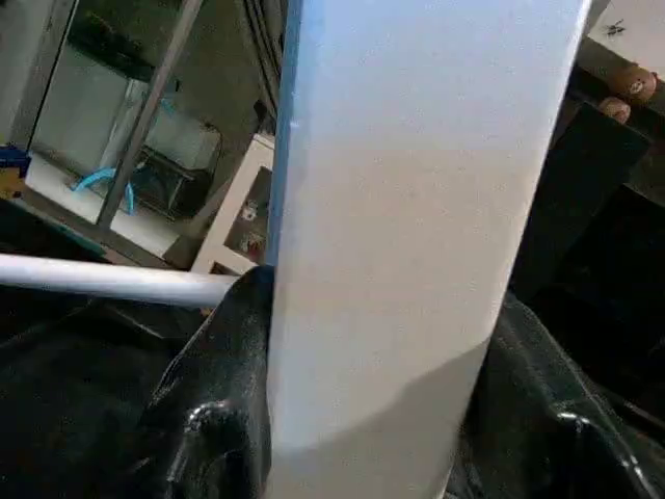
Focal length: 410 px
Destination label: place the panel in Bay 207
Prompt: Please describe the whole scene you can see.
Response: A long, pale, flat-faced object fills the middle of the view, with shiny black gripper fingers on both sides of its lower part. A white pole comes in from the left, and behind it are metal-framed glass panes and a white-framed cabinet. The right side is mostly dark, with a couple of round brownish things near the top corner.

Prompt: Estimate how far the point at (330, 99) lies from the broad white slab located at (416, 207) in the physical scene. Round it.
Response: 0.02 m

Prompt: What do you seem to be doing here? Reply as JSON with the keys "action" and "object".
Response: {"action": "gripping or reaching around", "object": "long white panel-like piece"}

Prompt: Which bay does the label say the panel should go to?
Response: Bay 207

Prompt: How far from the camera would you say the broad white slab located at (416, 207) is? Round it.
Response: 0.07 m

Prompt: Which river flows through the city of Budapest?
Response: The Danube flows through Budapest.

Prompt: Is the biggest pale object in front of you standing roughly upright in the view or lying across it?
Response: Roughly upright

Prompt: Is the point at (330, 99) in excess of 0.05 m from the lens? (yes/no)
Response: yes

